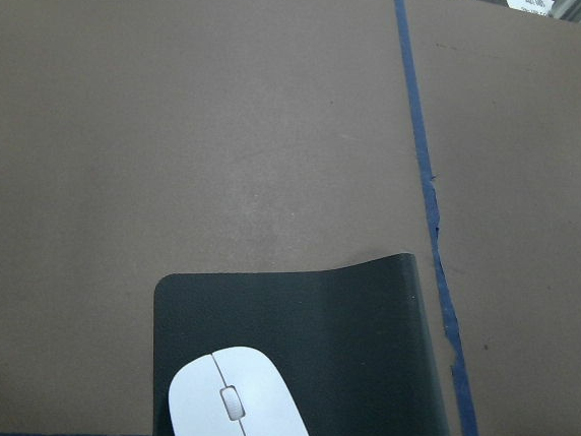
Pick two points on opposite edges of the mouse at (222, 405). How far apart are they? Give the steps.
Real size ≈ 5.9 cm
Opposite edges: (169, 405), (296, 405)
Size in the image = 296 − 169 = 127 px
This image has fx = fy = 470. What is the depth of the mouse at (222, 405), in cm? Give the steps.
Distance from the camera = focal length × real size / size in the image = 470 × 5.9 / 127 = 21.8 cm
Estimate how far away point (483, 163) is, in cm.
36.3
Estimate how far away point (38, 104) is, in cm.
30.0
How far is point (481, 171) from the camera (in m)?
0.358
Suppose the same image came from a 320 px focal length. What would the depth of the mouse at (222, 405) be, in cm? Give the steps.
Distance from the camera = focal length × real size / size in the image = 320 × 5.9 / 127 = 14.9 cm
